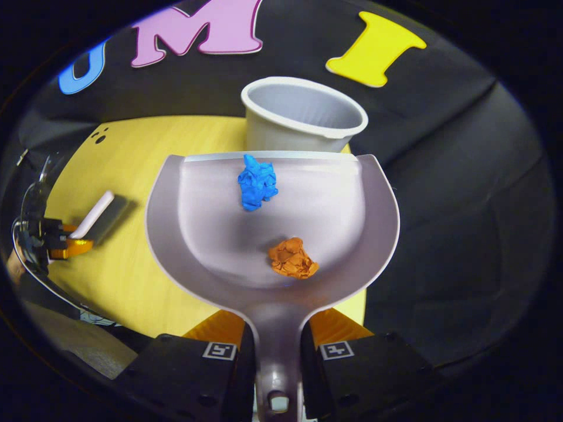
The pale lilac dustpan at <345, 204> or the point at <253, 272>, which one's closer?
point at <253, 272>

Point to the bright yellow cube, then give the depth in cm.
no bright yellow cube in view

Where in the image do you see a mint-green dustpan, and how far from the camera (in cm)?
not visible

